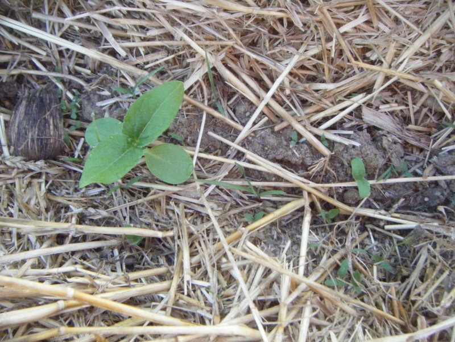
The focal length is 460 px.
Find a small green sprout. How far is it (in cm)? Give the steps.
Location: (136, 140)
Opposite edges: (79, 183), (182, 98)
Size in pixels = √((182 - 79)² + (183 - 98)²) = 134 px
Physical size ≈ 7.4 cm
Depth = focal length · physical size / size in pixels = 460 · 7.4 / 134 = 25.4 cm
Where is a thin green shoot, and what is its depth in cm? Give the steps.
Location: (213, 86)
Opposite edges: (205, 51), (223, 115)
Size in pixels = √((223 - 205)² + (115 - 51)²) = 66 px
Physical size ≈ 4.0 cm
Depth = focal length · physical size / size in pixels = 460 · 4.0 / 66 = 27.9 cm
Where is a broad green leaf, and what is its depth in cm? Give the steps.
Location: (153, 113)
Opposite edges: (131, 137), (181, 82)
Size in pixels = √((181 - 131)² + (137 - 82)²) = 74 px
Physical size ≈ 4.1 cm
Depth = focal length · physical size / size in pixels = 460 · 4.1 / 74 = 25.5 cm
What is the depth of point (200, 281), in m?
0.244
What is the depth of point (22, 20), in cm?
28.1
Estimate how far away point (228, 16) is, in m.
0.261
